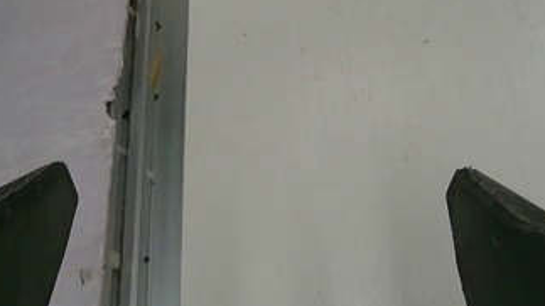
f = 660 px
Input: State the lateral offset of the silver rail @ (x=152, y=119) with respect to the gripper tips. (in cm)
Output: 7.2cm to the left
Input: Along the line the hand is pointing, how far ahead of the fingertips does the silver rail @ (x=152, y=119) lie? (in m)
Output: roughly 0.155m
